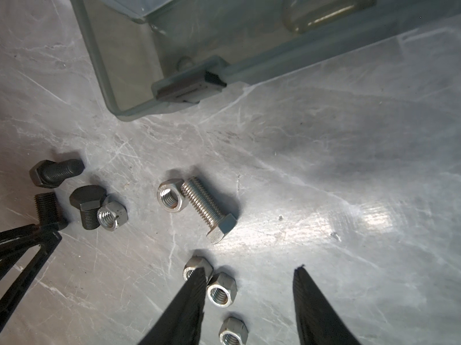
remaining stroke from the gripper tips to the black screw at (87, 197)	8.6 cm
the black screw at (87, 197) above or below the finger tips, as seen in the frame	above
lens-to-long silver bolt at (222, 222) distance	14.2 cm
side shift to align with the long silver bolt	left: 2.2 cm
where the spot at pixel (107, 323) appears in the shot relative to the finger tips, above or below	below
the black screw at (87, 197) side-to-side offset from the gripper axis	left: 15.2 cm
